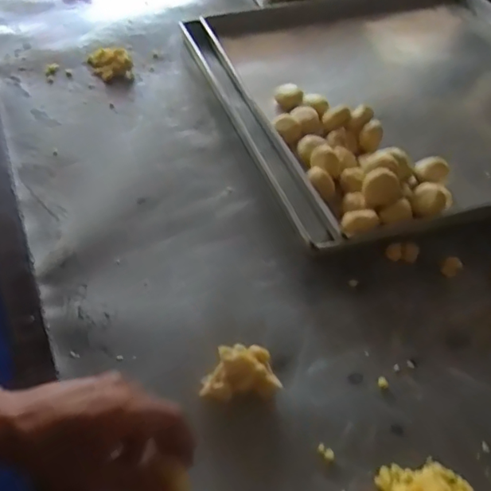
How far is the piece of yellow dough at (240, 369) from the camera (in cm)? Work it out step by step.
Opposite edges: (201, 385), (282, 385)
Real size ≈ 7.3 cm
Size in pixels = 282 − 201 = 81 px
Focal length ≈ 520 px
Distance = focal length × real size / size in pixels = 520 × 7.3 / 81 = 46.9 cm
